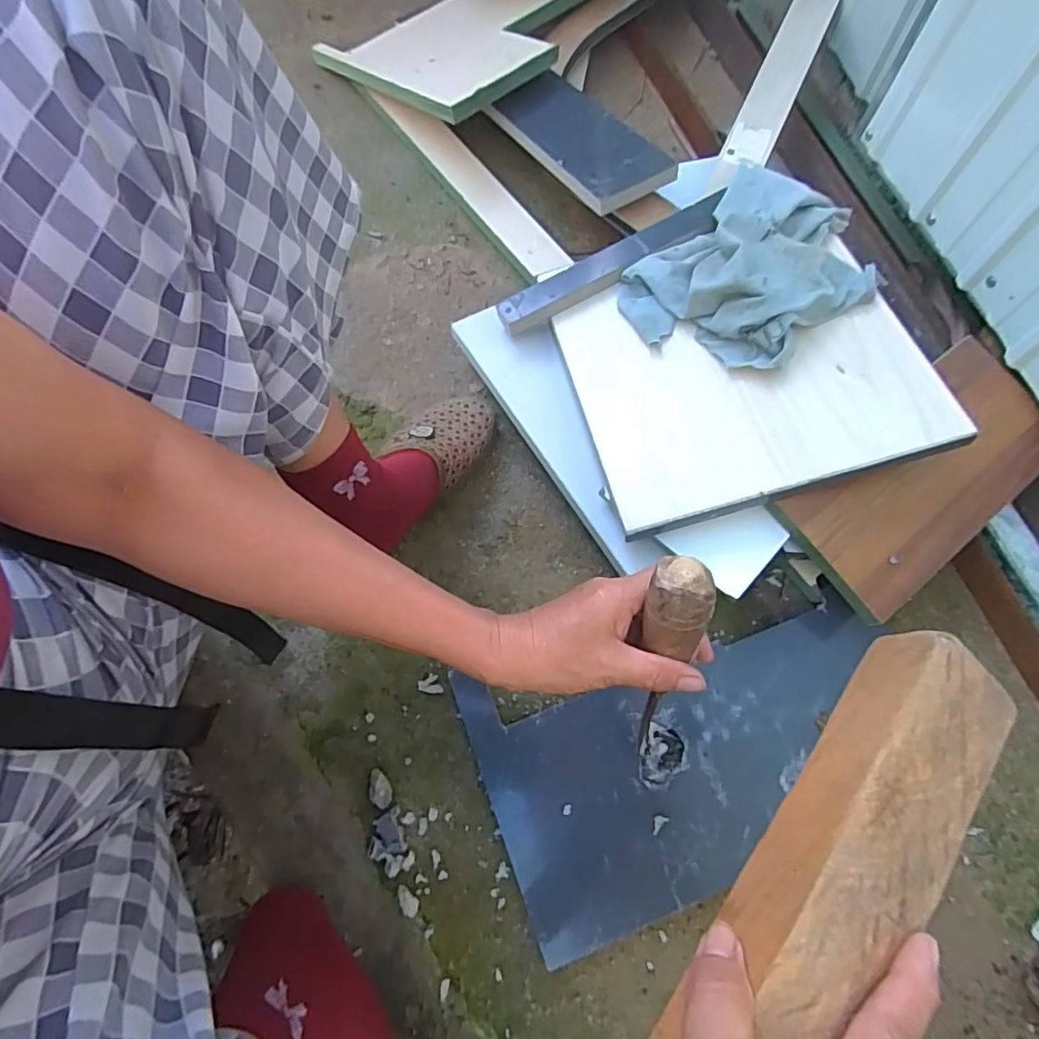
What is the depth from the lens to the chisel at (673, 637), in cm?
39.8
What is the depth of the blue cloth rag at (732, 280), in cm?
54.5
